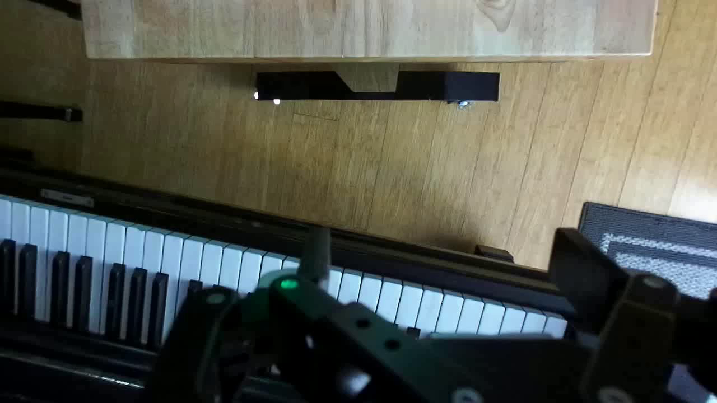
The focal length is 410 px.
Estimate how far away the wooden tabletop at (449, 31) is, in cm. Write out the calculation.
Physical size ~ 60.8 cm
Endpoints: (84, 31), (654, 31)
Size in pixels = 654 - 84 = 570 px
Depth = focal length * physical size / size in pixels = 410 * 60.8 / 570 = 43.7 cm
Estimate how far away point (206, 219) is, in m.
0.496
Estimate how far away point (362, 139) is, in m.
1.241
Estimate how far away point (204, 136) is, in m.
1.276
